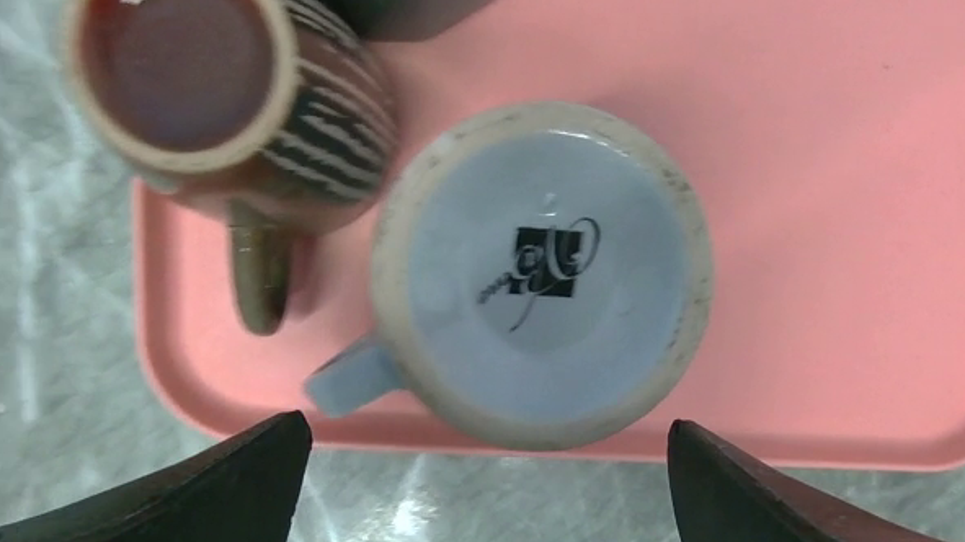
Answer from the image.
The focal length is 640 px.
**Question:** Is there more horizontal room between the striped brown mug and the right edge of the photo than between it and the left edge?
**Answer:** yes

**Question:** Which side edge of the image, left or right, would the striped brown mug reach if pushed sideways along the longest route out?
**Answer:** right

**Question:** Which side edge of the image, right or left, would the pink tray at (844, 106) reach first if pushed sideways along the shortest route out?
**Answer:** right

